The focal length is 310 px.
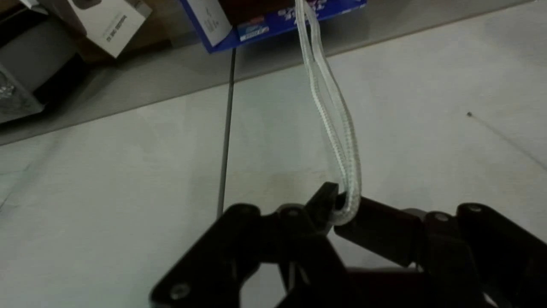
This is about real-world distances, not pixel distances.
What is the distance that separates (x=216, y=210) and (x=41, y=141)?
0.404 m

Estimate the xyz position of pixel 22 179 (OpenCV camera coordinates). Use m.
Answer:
(-0.356, 0.034, 0.444)

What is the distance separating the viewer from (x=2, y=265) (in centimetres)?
32.4

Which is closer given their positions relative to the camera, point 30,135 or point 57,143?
point 57,143

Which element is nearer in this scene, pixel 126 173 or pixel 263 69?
pixel 126 173

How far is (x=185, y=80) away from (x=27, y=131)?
0.994ft

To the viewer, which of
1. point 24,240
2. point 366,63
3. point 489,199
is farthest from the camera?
point 366,63

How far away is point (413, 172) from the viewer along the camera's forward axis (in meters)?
0.275

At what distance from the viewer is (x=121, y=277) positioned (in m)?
0.274

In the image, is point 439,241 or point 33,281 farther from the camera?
point 33,281

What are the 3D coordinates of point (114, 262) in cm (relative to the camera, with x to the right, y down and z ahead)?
(-14.7, 9.7, 28.8)

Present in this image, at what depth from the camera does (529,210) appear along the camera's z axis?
0.224m

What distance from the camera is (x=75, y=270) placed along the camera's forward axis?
29.3 cm

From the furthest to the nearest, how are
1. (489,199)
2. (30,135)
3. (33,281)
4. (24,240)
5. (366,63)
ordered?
(30,135), (366,63), (24,240), (33,281), (489,199)

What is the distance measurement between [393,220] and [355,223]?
3.1cm

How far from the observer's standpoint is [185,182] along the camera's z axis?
1.135 ft

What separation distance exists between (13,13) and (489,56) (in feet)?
2.391

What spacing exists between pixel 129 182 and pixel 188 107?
152 mm

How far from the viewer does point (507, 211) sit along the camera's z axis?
22.8 cm

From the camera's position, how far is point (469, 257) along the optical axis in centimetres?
9.1

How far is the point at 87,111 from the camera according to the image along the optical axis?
559 mm

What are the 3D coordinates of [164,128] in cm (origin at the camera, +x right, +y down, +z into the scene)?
(-15.7, -4.0, 44.7)

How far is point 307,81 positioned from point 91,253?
325 millimetres
